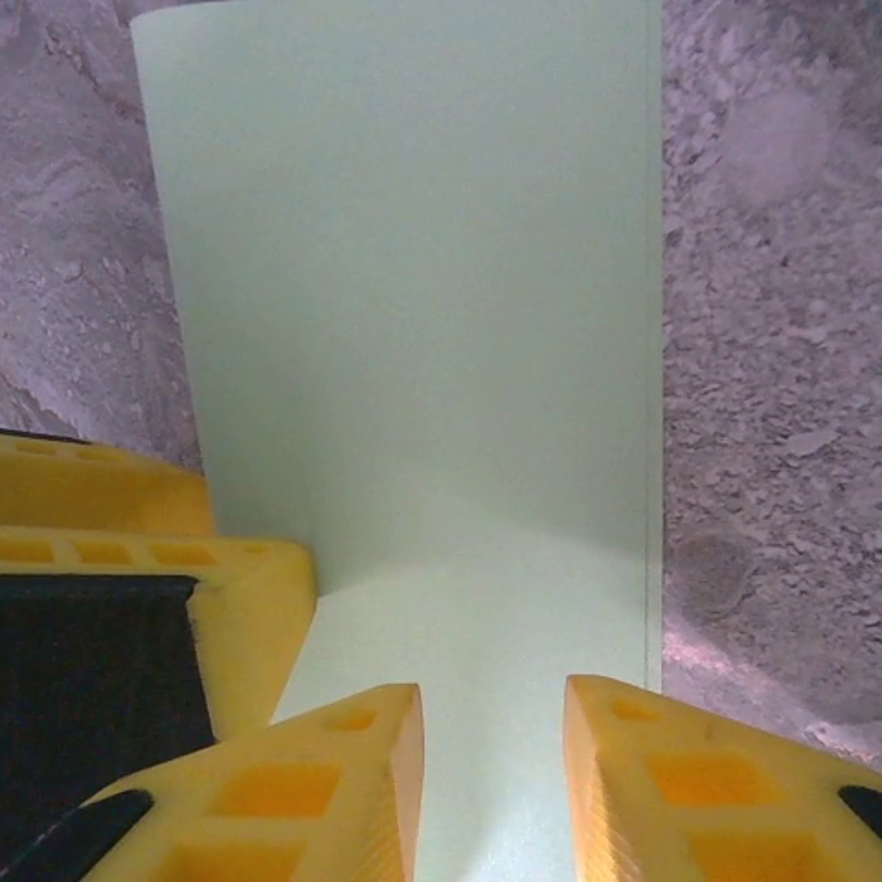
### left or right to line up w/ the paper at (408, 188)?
Left

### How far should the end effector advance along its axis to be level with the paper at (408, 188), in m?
0.051 metres

